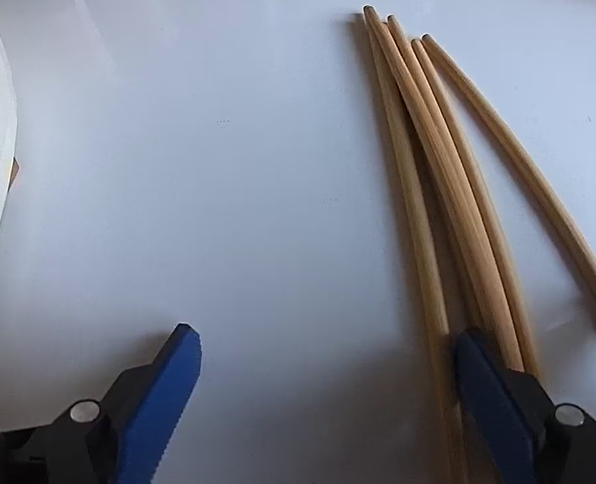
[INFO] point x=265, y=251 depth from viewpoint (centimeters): 13.5
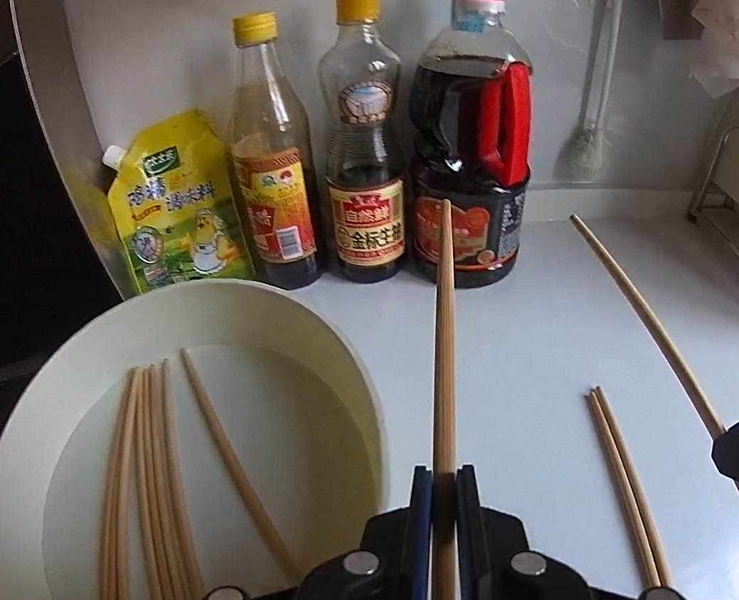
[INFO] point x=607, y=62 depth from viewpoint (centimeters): 33.5
